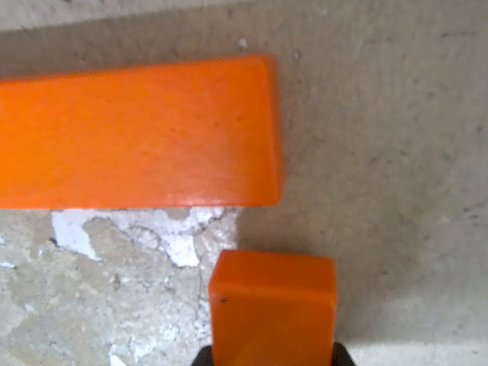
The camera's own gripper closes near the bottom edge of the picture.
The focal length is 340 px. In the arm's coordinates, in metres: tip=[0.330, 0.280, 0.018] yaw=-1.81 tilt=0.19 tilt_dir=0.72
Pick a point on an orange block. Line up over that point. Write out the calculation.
Orange block: at (272, 303)
Spot straight below the gripper: (271, 362)
Offset right in the image: about 0.002 m
Offset up in the image: about 0.029 m
Image right, in the arm's axes = (cos(yaw), sin(yaw)) = (cos(-1.81), sin(-1.81)) = (-0.237, -0.972)
Image up, in the arm's axes = (-sin(yaw), cos(yaw)) = (0.972, -0.237)
Move = offset right * image right + offset up * image up = 0.002 * (-0.237, -0.972) + 0.029 * (0.972, -0.237) = (0.028, -0.009) m
New position = tip + move = (0.330, 0.280) + (0.028, -0.009) = (0.358, 0.271) m
Distance to move = sqrt(0.028^2 + (-0.009)^2) = 0.029 m
Lined up to begin with (within 0.02 m)? 0.029 >= 0.02, so no
